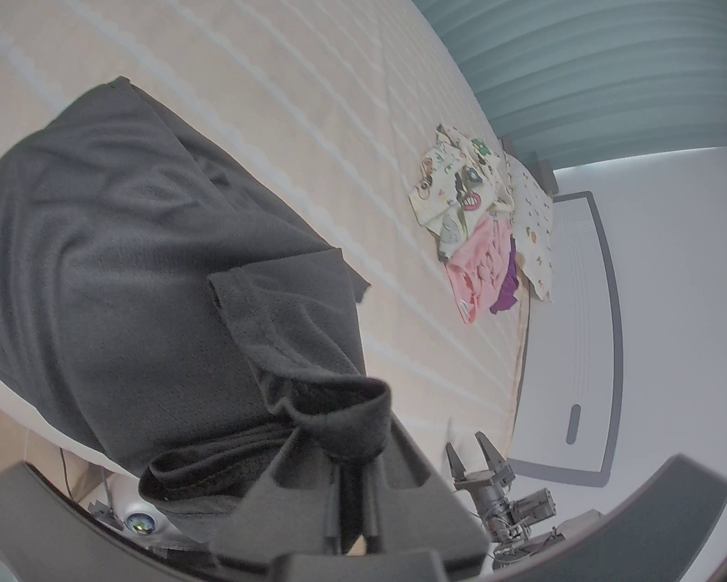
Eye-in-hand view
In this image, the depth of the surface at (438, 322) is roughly 384 millimetres.
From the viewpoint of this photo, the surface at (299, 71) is 197 millimetres away.
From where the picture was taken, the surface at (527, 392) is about 855 millimetres away.
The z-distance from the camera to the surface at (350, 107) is 254 millimetres.
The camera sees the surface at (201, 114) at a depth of 133 millimetres.
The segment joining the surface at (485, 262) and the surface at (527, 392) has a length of 774 millimetres.
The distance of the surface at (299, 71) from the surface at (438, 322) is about 403 millimetres.
